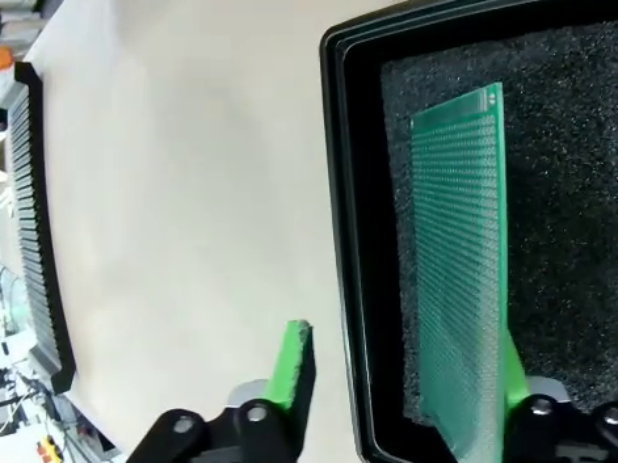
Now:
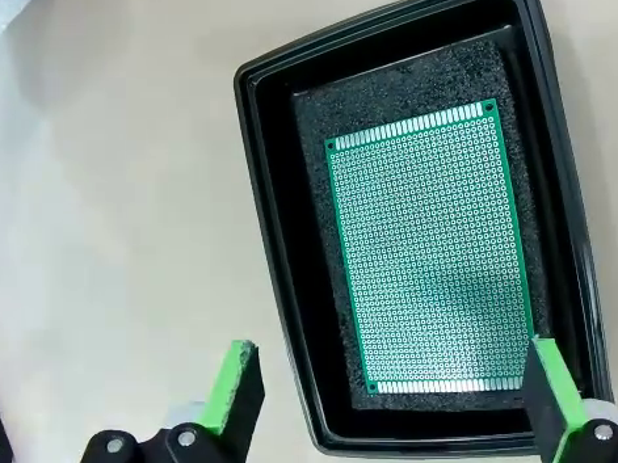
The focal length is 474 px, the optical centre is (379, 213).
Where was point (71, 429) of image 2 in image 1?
[132, 359]
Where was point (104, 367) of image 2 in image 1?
[168, 309]
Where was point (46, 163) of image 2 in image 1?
[128, 97]
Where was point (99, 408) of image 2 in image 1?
[159, 346]
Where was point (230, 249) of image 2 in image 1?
[300, 217]
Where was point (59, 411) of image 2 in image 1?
[123, 340]
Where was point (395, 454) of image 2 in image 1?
out of view
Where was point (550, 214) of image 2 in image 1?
out of view
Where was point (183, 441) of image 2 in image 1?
on the gripper
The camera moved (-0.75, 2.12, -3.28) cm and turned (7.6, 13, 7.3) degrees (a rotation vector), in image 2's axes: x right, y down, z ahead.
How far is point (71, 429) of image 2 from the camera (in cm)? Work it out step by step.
Same point in image 1: (132, 359)
Lens distortion: too large to triangulate
Depth by eye ≈ 36.6 cm
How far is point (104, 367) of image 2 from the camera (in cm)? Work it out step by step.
Same point in image 1: (168, 309)
Lens distortion: too large to triangulate
Depth by eye ≈ 32.3 cm
